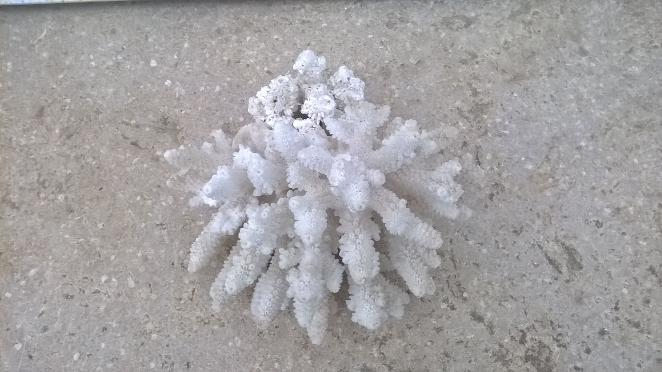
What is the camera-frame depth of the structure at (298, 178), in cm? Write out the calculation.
Edge pixels: (211, 306), (436, 141)
True size across the line of sight ~ 13.4 cm
Size in pixels = sqrt((436 - 211)**2 + (306 - 141)**2) = 279 px
Focal length ~ 580 px
Distance from the camera = focal length * true size / size in pixels = 580 * 13.4 / 279 = 27.9 cm
